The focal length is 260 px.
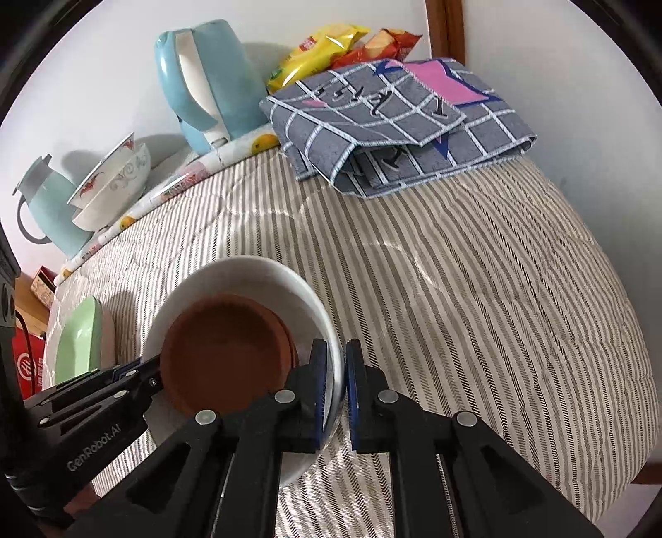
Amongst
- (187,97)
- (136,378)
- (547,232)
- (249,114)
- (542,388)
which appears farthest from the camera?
(249,114)

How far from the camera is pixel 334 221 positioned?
206 mm

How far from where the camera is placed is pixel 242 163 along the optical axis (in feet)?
0.933

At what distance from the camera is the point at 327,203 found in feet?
0.714

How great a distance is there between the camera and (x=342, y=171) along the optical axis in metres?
0.203

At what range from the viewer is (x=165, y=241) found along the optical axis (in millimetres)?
250

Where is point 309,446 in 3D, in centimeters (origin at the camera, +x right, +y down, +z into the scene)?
(-0.8, 4.8, 6.3)

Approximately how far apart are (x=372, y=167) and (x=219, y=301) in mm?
167

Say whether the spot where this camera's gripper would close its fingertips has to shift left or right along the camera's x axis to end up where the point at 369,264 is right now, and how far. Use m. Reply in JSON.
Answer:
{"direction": "right", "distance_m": 0.022}

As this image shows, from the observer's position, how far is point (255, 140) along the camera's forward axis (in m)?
0.264

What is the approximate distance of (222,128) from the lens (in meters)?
0.266

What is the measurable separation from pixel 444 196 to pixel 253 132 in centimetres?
23.5

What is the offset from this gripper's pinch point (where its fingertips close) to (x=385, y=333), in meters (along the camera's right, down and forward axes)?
(0.030, -0.004, 0.026)

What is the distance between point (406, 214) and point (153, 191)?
334 millimetres

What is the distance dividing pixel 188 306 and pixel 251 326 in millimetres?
40

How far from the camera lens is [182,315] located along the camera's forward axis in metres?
0.121

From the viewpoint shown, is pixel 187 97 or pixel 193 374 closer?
pixel 193 374

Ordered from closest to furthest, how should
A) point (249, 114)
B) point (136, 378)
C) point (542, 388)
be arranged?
point (136, 378)
point (542, 388)
point (249, 114)

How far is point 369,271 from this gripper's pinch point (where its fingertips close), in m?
0.069

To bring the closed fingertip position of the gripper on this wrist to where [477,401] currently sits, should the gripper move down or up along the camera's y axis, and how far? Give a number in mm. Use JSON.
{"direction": "down", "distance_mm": 35}

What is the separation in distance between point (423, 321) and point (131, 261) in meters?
0.343

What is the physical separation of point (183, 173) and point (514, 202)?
0.382 metres

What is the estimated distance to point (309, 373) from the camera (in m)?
0.088

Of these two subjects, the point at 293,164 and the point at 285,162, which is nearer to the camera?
the point at 293,164

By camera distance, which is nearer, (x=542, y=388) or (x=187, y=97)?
(x=542, y=388)

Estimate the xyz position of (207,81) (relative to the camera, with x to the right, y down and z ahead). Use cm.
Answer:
(-16.0, -24.9, 21.2)

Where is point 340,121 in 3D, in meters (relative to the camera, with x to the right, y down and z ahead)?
(0.004, -0.138, 0.188)
